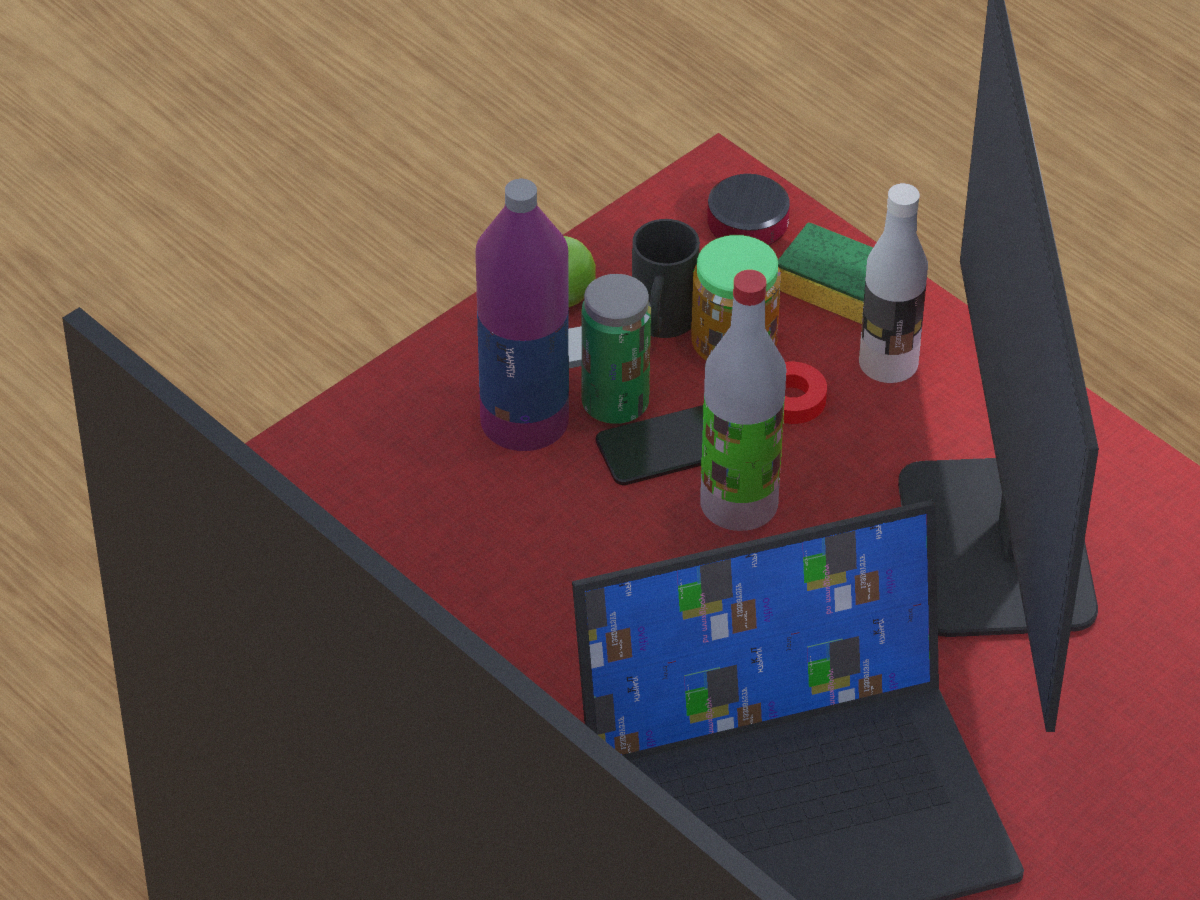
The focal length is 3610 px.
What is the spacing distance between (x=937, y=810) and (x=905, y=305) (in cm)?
55.4

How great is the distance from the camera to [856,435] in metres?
3.571

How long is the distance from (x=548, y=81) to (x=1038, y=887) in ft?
7.581

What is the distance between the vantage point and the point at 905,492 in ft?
11.504

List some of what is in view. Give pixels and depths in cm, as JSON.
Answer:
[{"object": "can", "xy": [748, 208], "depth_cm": 374.1}, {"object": "sponge", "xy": [826, 271], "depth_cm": 367.3}]

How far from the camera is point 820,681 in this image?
329.4cm

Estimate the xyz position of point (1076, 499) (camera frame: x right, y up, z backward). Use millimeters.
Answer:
(396, -41, -2994)

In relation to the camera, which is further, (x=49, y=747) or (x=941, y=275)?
(x=941, y=275)

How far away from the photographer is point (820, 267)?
3.677 meters

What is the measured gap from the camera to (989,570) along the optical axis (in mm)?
3439

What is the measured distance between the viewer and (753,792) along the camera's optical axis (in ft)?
10.674

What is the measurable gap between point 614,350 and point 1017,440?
16.97 inches

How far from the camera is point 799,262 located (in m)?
3.682

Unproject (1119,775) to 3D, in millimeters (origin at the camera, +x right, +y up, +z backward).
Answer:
(473, -296, -3285)

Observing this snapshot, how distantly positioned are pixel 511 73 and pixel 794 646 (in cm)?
216.2

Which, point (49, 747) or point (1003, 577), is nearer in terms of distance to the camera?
point (1003, 577)

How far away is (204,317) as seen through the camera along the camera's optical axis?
4.932m

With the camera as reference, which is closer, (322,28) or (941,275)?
(941,275)
